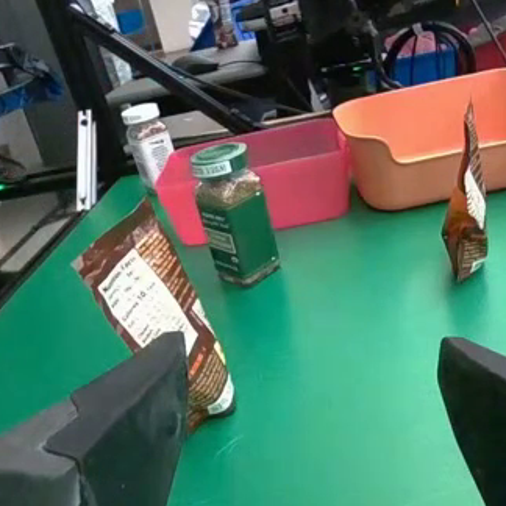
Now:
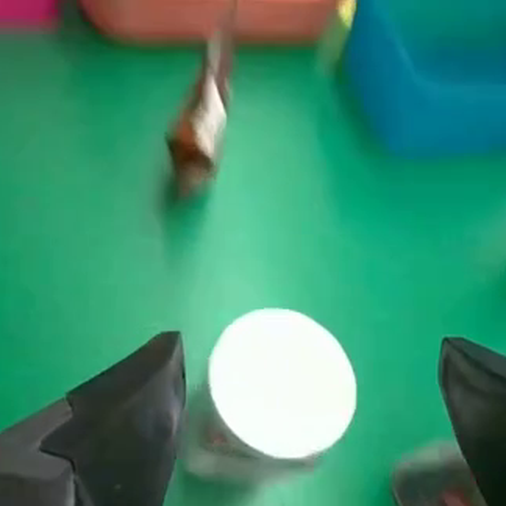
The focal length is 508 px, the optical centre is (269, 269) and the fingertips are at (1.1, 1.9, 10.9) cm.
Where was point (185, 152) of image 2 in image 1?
[458, 233]
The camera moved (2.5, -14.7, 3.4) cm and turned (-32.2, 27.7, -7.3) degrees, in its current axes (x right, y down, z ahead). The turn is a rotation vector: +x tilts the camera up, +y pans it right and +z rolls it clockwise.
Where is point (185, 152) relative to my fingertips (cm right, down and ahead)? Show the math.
Match in image 1: (458, 233)
Lens distortion: small
Without the rotation = (458, 233) rotated by (32.2, -27.7, 7.3) degrees = (234, -80)
Disparity in y = -80 - 152 = -232 px
Pixels from centre = -80 - 269 = -349 px
Depth = (focal length * move down - pixels from centre * move ahead) / disparity = (508 * (-14.7) - (-349) * 3.4) / (-232) = (-7467.6 - (-1186.6)) / (-232) = -6281 / (-232) = 27.1 cm
Right of the camera = (x - centre x) * depth / focal length = (185 - 269) * 27.1 / 508 = -4.5 cm
Down from the camera = (y - centre y) * depth / focal length = (152 - 269) * 27.1 / 508 = -6.2 cm
From the fingertips = (right, down, depth) - fingertips = (-4.5, -6.2, 27.1) - (1.1, 1.9, 10.9) = (-5.6, -8.1, 16.2) cm
Between the fingers? no
